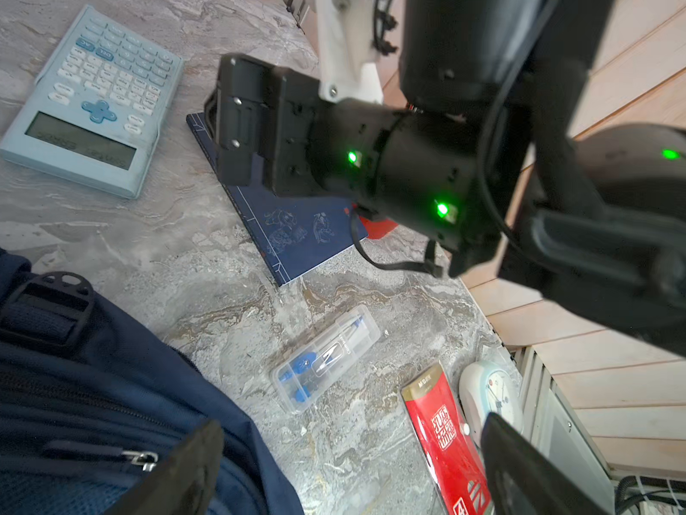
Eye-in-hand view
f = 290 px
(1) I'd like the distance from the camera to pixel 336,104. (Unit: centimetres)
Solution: Depth: 17.6 cm.
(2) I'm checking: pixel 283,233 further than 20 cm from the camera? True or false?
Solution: True.
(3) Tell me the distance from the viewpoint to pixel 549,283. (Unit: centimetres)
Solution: Pixel 549,283 sits about 10.6 cm away.
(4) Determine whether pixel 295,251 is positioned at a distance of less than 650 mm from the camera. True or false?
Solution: True.
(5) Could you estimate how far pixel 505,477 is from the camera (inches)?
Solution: The camera is 3.0 in from pixel 505,477.
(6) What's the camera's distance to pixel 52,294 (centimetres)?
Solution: Maybe 15.5 cm.
